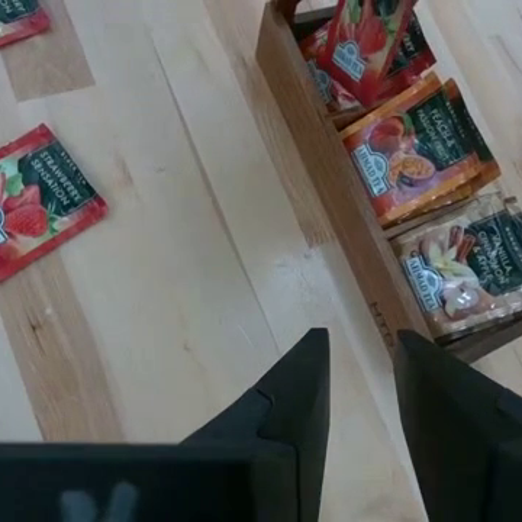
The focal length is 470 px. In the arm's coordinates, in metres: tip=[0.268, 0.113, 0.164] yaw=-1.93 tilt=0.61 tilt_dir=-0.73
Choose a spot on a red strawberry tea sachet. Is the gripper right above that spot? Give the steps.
Red strawberry tea sachet: at (18, 202)
Going straight down, the gripper lands at: (261, 355)
Error right in the image: about -0.139 m
Error up in the image: about 0.083 m
Image right, in the arm's axes = (cos(yaw), sin(yaw)) = (cos(-1.93), sin(-1.93)) = (-0.352, -0.936)
Image up, in the arm's axes = (-sin(yaw), cos(yaw)) = (0.936, -0.352)
Move = error right * image right + error up * image up = -0.139 * (-0.352, -0.936) + 0.083 * (0.936, -0.352) = (0.127, 0.101) m
Target = tip + move = (0.268, 0.113) + (0.127, 0.101) = (0.395, 0.214) m
Length of the move = sqrt(0.127^2 + 0.101^2) = 0.162 m
Lined up (within 0.02 m)? 0.162 >= 0.02, so no
